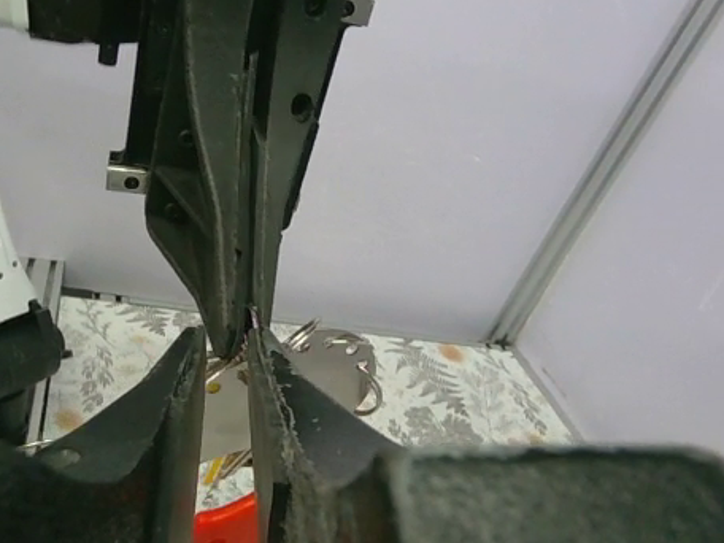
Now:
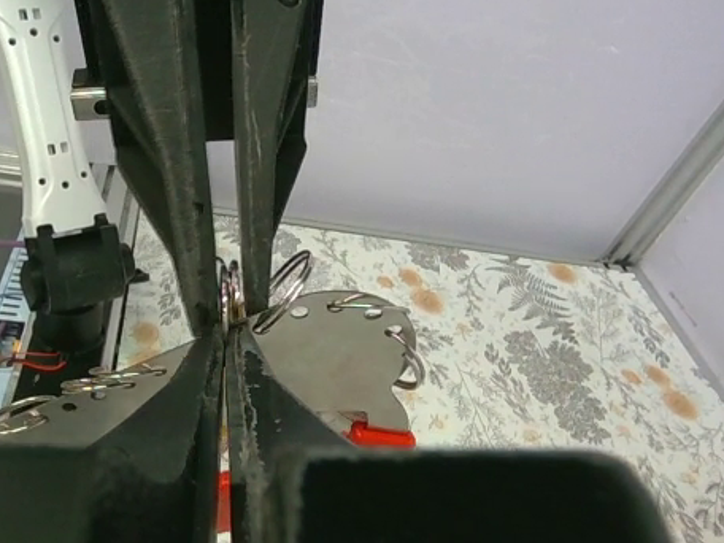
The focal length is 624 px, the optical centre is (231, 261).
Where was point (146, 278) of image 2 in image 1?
[71, 364]
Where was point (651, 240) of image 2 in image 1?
[523, 321]
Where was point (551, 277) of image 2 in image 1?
[442, 356]
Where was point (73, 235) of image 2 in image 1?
[10, 323]
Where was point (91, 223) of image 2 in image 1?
[25, 309]
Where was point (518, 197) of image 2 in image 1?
[409, 285]
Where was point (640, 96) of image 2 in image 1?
[502, 197]
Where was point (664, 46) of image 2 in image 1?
[516, 157]
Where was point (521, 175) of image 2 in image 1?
[410, 265]
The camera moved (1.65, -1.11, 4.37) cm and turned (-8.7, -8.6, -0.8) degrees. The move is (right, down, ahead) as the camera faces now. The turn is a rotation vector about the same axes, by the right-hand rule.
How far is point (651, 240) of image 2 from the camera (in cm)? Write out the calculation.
Same point in image 1: (523, 321)
Lens distortion: small
With the camera's turn undone = (523, 321) rotated by (8.7, 8.6, 0.8) degrees = (645, 232)
Parallax in y = 232 - 240 = -8 px, too small to triangulate
Depth by eye ~ 90.2 cm
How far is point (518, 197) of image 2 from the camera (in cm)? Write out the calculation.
Same point in image 1: (409, 285)
Lens distortion: small
With the camera's turn undone = (409, 285) rotated by (8.7, 8.6, 0.8) degrees = (517, 192)
Parallax in y = 192 - 197 = -5 px, too small to triangulate
Depth by eye ~ 88.1 cm
